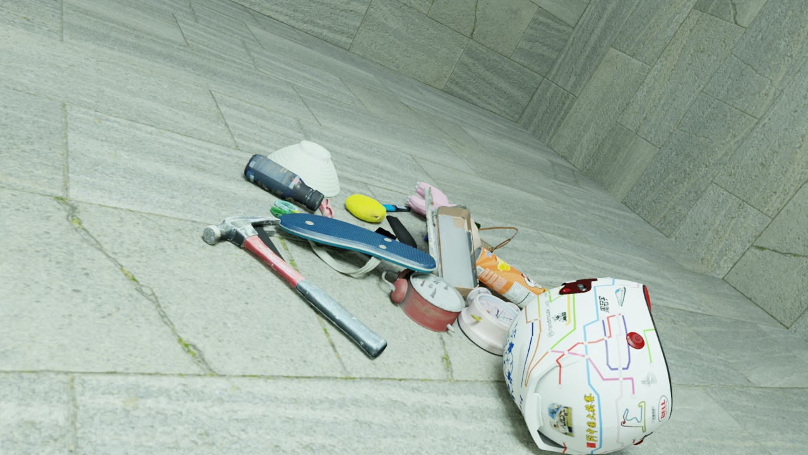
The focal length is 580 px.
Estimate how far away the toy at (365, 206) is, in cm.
126.6
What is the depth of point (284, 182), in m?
1.117
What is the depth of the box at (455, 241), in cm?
116.8
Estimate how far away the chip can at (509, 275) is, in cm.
123.3
